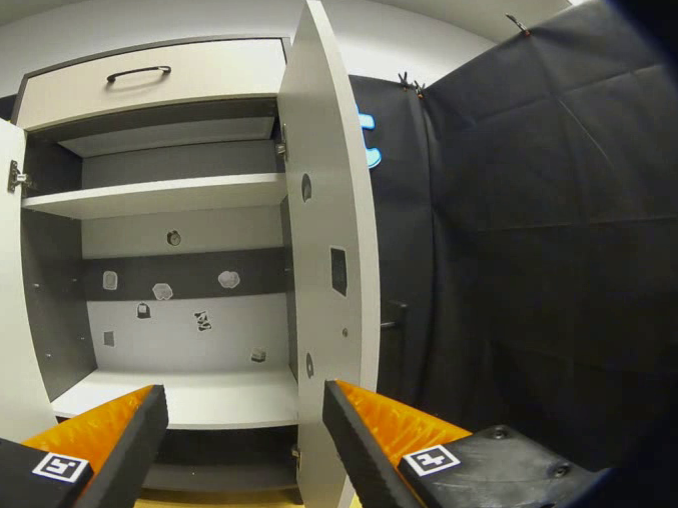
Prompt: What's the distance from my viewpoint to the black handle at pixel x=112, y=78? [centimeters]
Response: 36.0 cm

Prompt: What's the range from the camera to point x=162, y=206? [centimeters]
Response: 57.6 cm

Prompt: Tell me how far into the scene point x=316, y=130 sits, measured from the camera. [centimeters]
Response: 29.3 cm

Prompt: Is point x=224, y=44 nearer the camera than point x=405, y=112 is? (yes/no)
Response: Yes

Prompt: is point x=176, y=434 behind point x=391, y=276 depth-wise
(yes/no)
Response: No

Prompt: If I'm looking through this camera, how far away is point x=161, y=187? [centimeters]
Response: 42.1 cm

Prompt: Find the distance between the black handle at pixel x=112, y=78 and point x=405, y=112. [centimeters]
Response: 112.4 cm

